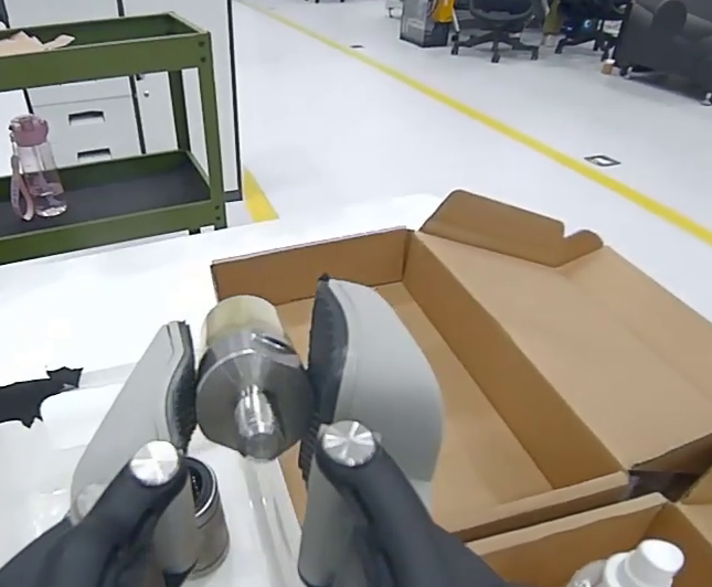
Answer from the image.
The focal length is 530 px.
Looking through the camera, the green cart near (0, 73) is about 80cm away.
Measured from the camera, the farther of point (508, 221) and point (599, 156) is point (599, 156).
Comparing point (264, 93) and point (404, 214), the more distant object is point (264, 93).
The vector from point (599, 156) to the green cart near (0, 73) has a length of 260cm.
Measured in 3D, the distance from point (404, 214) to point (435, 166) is 190cm.
